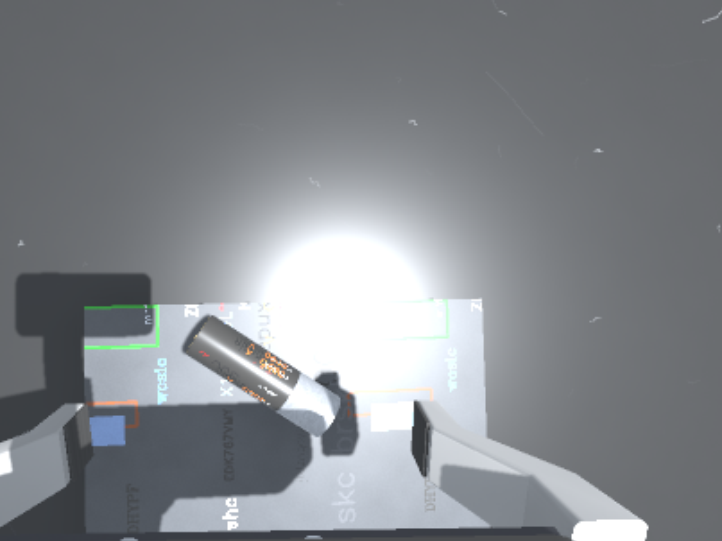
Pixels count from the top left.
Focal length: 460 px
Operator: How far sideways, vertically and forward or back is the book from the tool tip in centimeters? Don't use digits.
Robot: Left one centimetre, down five centimetres, forward six centimetres.
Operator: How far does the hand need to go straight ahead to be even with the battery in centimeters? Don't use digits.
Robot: Five centimetres.
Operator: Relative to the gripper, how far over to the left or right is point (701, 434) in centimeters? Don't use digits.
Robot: Right twenty-four centimetres.
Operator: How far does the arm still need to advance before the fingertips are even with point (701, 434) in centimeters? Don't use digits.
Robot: Nine centimetres.
